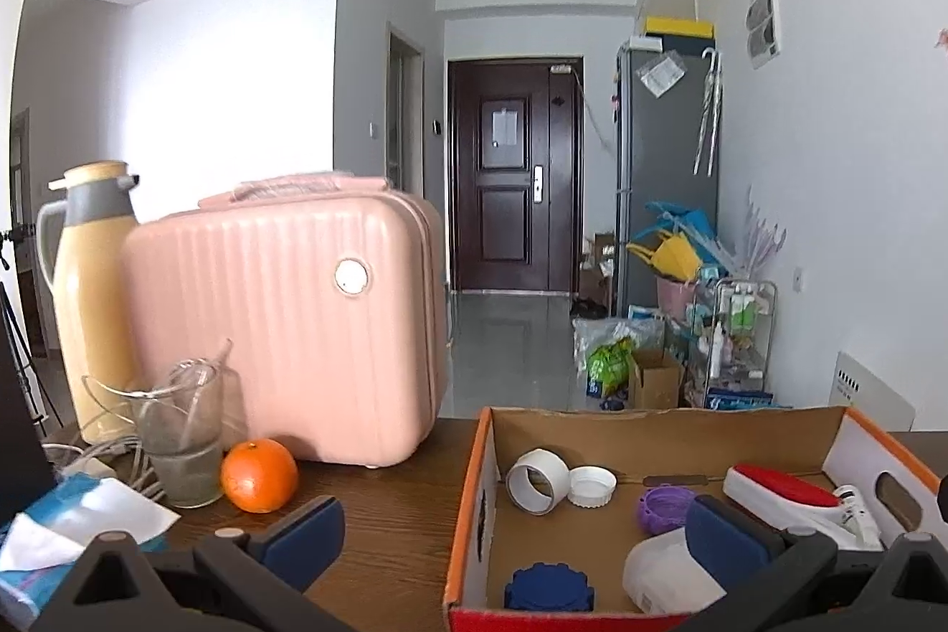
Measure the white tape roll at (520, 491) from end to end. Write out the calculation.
True size ~ 4.4 cm
Endpoints: (517, 460), (559, 502)
Size in the image = sqrt((559 - 517)**2 + (502 - 460)**2) = 59 px
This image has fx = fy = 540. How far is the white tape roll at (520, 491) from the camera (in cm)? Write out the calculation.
Distance from the camera = focal length * true size / size in the image = 540 * 4.4 / 59 = 40.3 cm
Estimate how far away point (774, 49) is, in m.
1.643
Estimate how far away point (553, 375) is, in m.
2.911
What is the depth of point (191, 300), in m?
0.403
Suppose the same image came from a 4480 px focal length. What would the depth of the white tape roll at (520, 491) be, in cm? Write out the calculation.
Distance from the camera = focal length * true size / size in the image = 4480 * 4.4 / 59 = 334.1 cm
